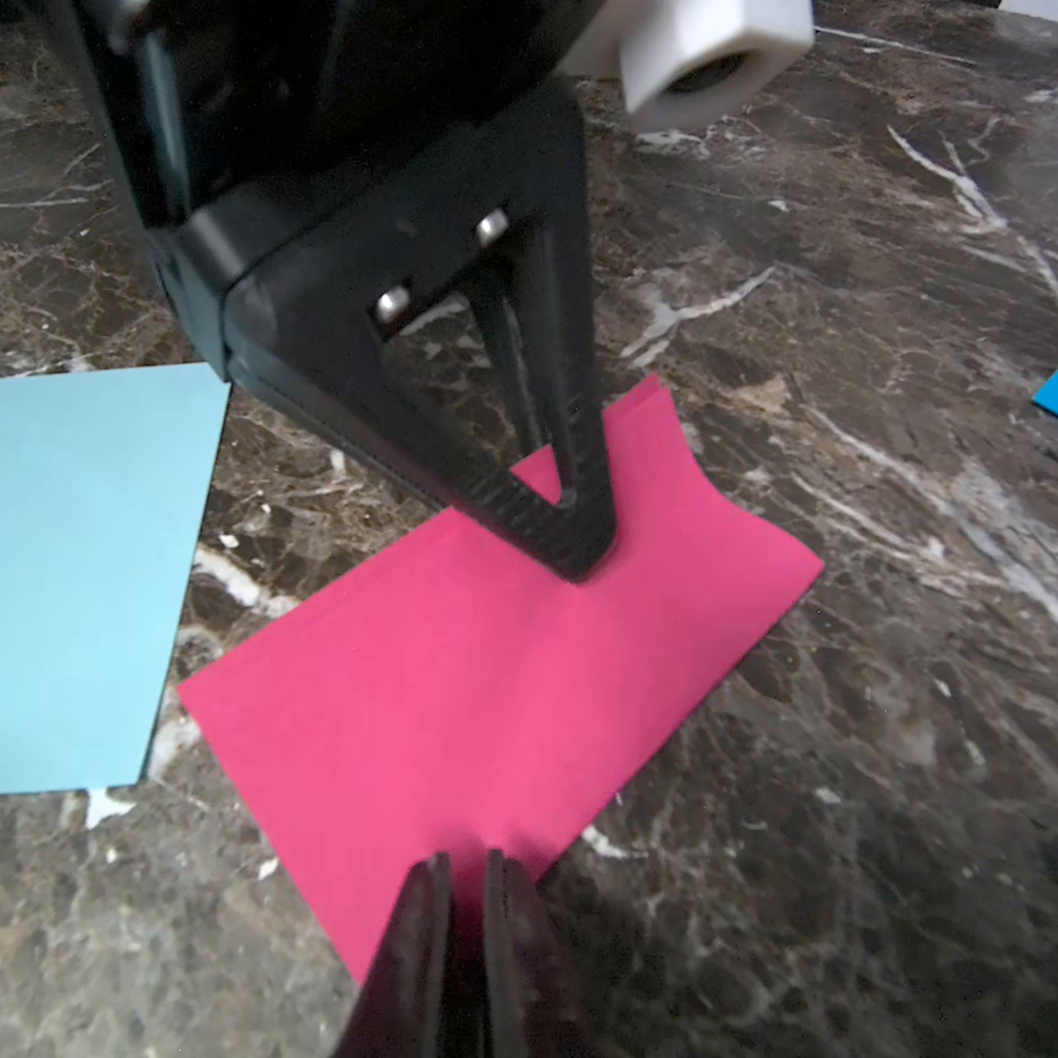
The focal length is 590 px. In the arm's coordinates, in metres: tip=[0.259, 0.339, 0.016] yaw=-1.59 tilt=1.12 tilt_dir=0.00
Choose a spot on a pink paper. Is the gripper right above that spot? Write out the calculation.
Pink paper: at (443, 715)
Going straight down, the gripper lands at: (464, 891)
Error right in the picture ~ -0.003 m
Error up in the picture ~ 0.026 m
Picture right, in the arm's axes = (cos(yaw), sin(yaw)) = (cos(-1.59), sin(-1.59)) = (-0.019, -1.000)
Picture up, in the arm's axes = (-sin(yaw), cos(yaw)) = (1.000, -0.019)
Move = error right * picture right + error up * picture up = -0.003 * (-0.019, -1.000) + 0.026 * (1.000, -0.019) = (0.026, 0.003) m
Target = tip + move = (0.259, 0.339) + (0.026, 0.003) = (0.285, 0.342) m
Distance to move = sqrt(0.026**2 + 0.003**2) = 0.026 m
Lined up (within 0.02 m)? 0.026 >= 0.02, so no
